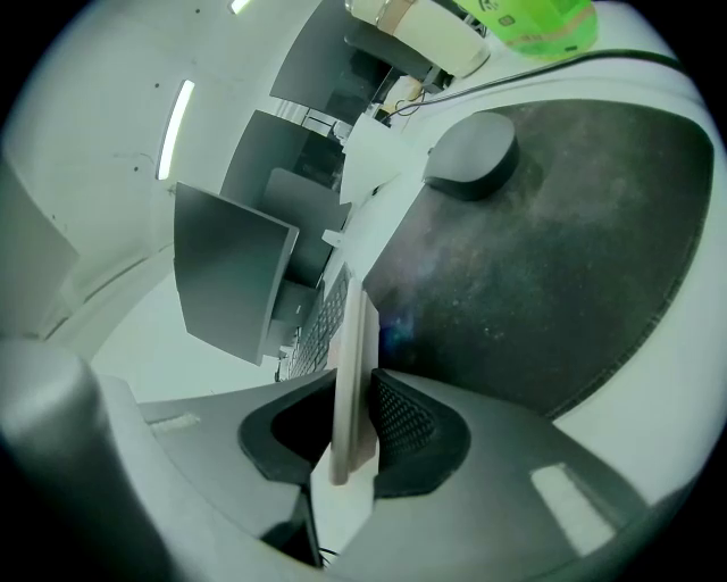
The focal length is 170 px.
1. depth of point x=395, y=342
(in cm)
13.5 cm.
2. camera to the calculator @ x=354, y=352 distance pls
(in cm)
9.8 cm.
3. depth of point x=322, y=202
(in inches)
16.9 in.
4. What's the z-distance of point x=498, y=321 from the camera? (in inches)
2.8 in.
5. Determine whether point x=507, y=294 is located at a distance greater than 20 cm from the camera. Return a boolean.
False
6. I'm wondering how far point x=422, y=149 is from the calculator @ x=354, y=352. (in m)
0.278 m.
